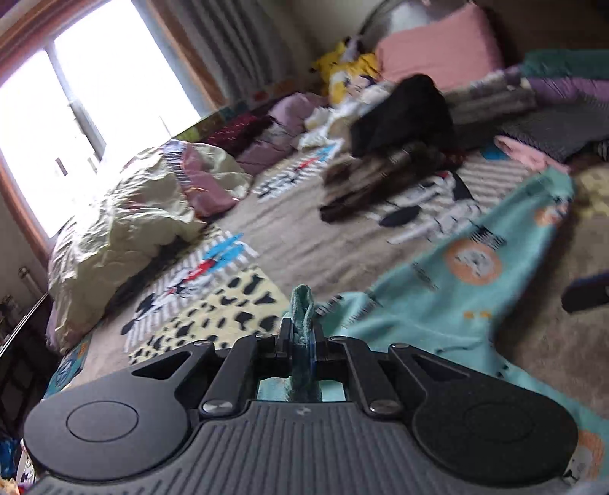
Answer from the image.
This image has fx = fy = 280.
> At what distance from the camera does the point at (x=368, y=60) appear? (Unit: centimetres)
Depth: 103 centimetres.
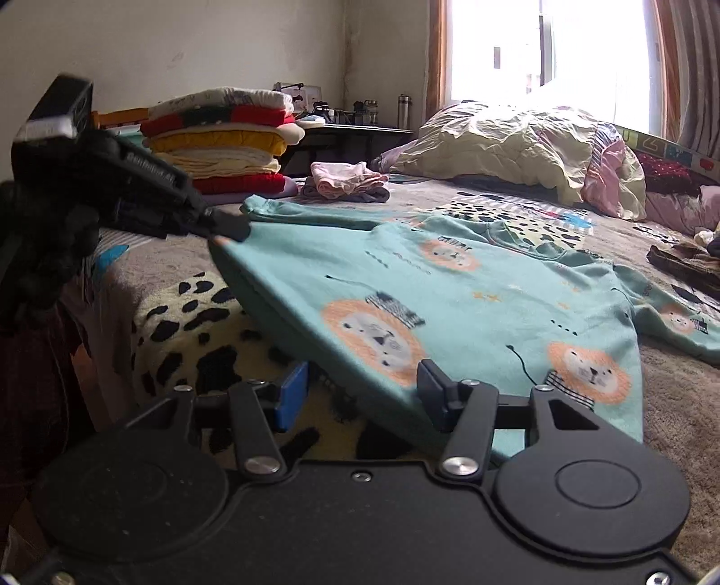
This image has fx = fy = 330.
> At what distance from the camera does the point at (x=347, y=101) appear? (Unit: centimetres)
Depth: 225 centimetres.
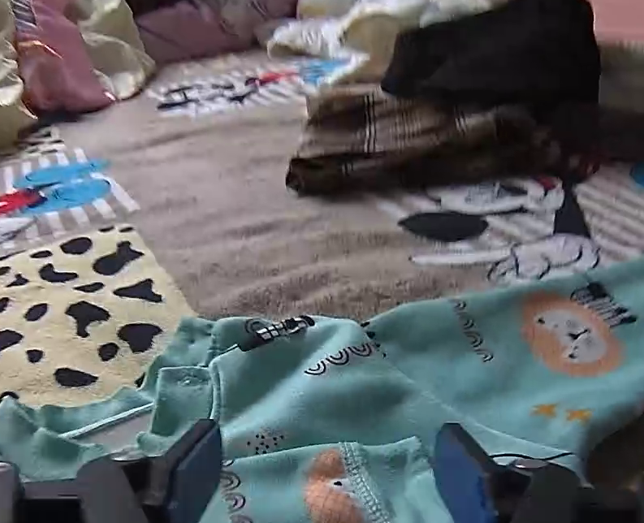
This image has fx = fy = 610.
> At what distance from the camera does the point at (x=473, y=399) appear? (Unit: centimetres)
Depth: 26 centimetres.
